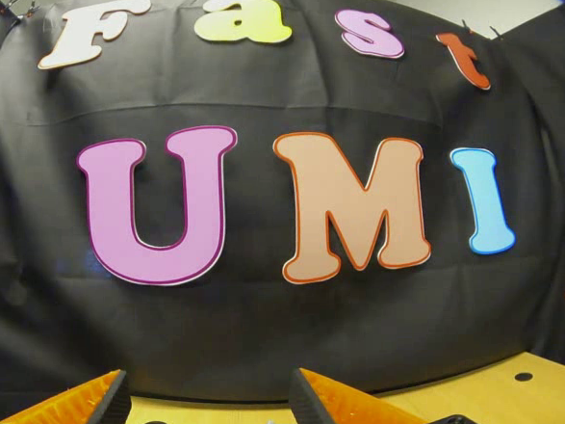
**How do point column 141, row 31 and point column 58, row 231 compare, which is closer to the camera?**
point column 58, row 231

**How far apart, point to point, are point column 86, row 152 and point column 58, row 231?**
approx. 19.3 centimetres

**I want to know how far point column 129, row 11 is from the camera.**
approx. 63.3 centimetres

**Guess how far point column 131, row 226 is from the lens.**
approx. 52.2 centimetres

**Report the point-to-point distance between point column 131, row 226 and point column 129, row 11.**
approx. 72.9 centimetres

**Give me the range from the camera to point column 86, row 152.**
approx. 51.8 centimetres

